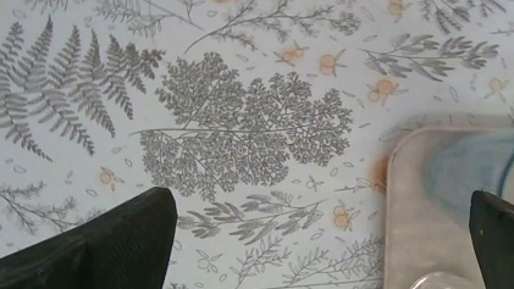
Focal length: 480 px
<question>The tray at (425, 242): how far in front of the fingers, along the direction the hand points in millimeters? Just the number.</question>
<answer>97</answer>
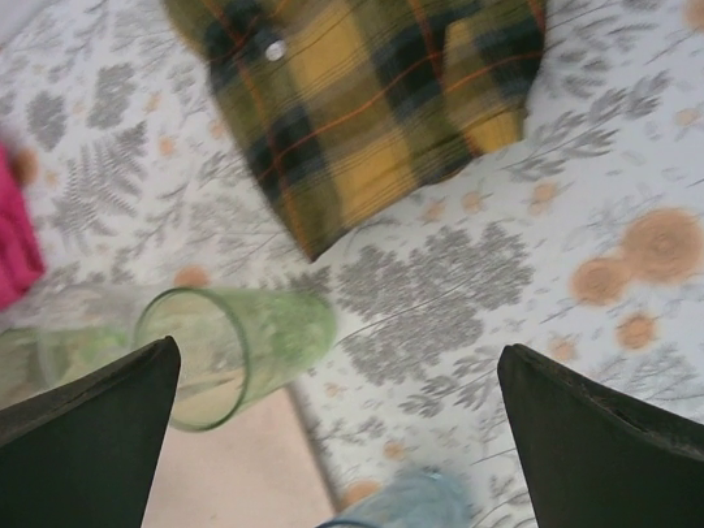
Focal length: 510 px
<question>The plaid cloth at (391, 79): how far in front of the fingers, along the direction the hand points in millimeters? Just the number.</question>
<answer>230</answer>
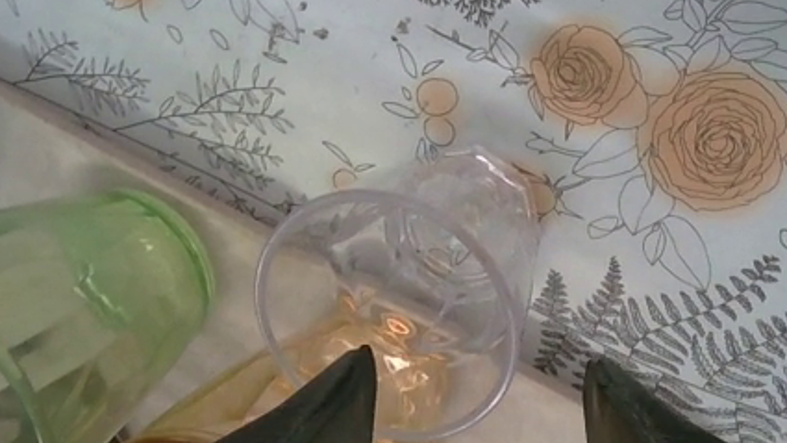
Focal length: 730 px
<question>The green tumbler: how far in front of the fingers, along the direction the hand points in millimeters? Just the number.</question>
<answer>28</answer>
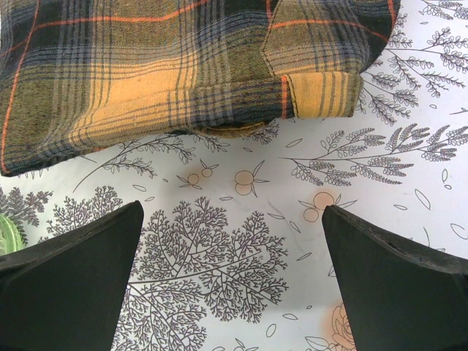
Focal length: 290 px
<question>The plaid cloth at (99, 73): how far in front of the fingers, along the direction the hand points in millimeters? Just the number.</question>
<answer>50</answer>
